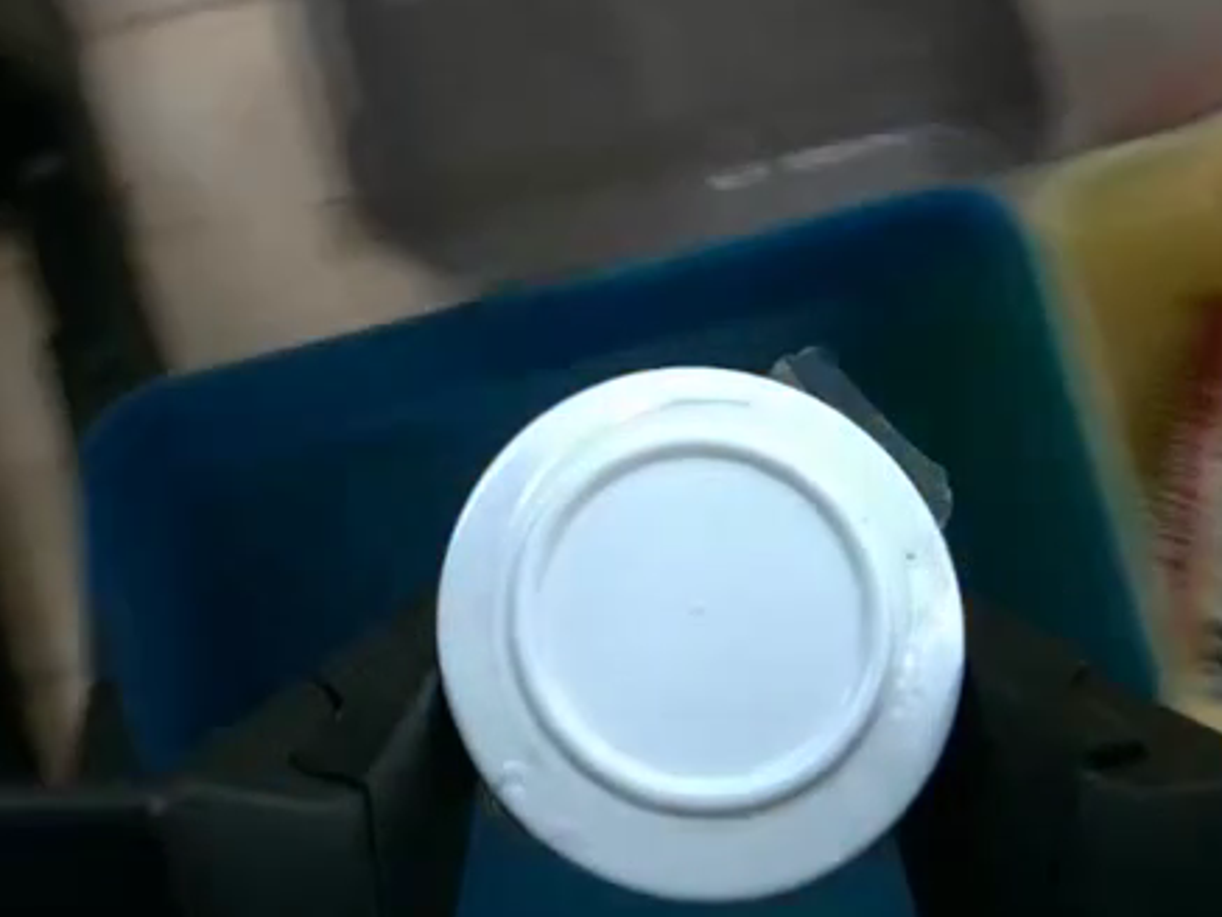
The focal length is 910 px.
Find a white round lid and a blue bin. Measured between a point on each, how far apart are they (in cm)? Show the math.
White round lid: at (703, 605), depth ≈ 7.5 cm
Blue bin: at (286, 465), depth ≈ 22.1 cm
Difference in the image plane ≈ 8.2 cm
Depth difference = 22.1 − 7.5 = 14.6 cm
Total distance = √(difference in the image plane² + depth difference²) = √(8.2² + 14.6²) = 16.7 cm
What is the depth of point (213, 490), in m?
0.208
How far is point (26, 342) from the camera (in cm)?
22.5
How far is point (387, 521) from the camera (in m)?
0.226
